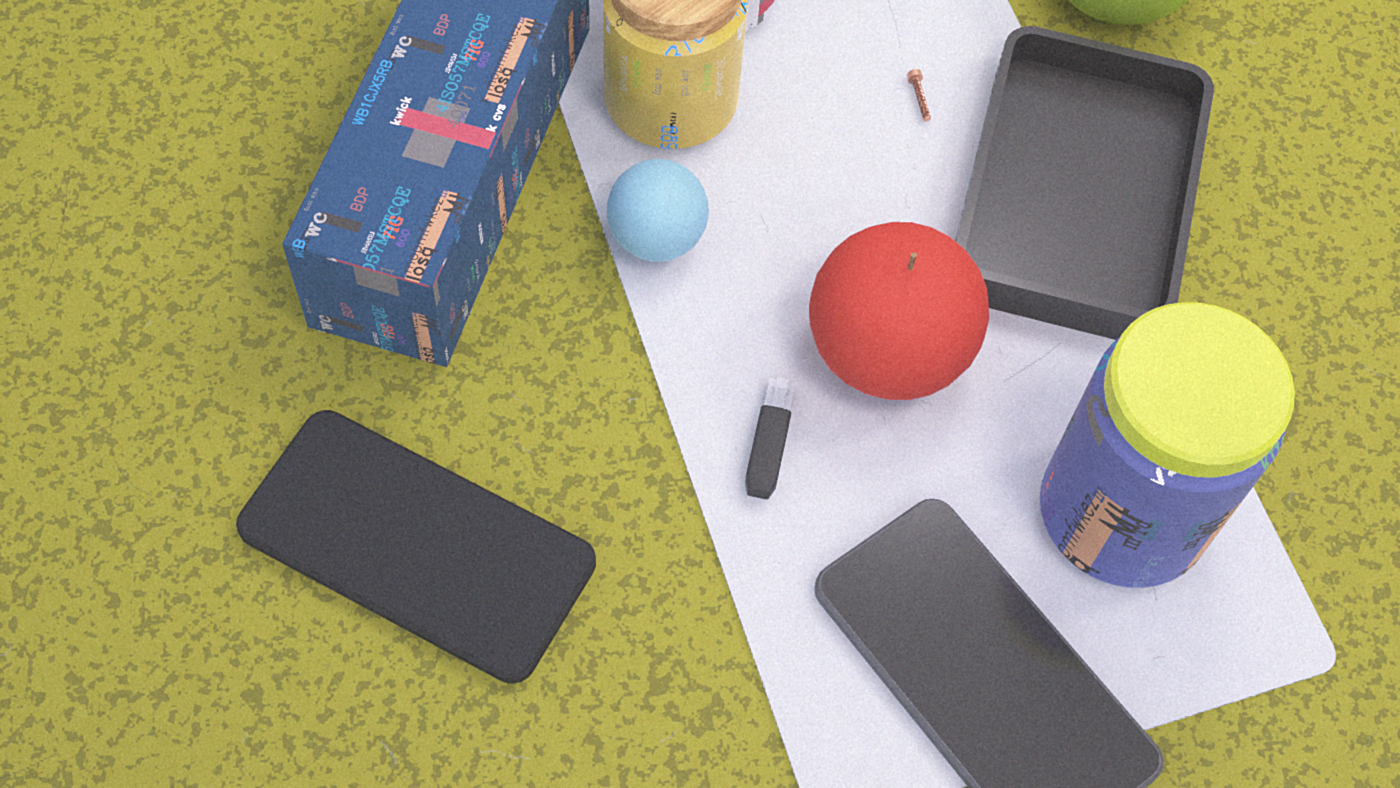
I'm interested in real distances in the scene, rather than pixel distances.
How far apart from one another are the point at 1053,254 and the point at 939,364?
0.117 meters

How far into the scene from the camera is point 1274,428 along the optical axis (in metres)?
0.663

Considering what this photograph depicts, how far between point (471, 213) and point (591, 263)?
82 millimetres

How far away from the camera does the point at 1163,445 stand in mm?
659

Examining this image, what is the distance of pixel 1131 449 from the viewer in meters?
0.675

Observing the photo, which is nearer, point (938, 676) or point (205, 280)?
point (938, 676)

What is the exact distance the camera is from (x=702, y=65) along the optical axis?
79.9cm

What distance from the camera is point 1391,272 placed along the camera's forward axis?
0.845m

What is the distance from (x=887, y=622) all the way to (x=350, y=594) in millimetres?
222

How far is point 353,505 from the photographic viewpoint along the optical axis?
2.494ft

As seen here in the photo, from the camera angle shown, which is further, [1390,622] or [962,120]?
[962,120]

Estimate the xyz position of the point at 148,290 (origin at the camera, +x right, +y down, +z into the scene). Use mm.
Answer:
(-249, -47, 814)

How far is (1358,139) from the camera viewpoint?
880mm

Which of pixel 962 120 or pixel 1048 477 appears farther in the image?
pixel 962 120

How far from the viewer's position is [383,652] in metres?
0.739

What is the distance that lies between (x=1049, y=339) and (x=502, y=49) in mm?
278

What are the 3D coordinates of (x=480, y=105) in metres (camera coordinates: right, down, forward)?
(-0.095, -0.125, 0.779)
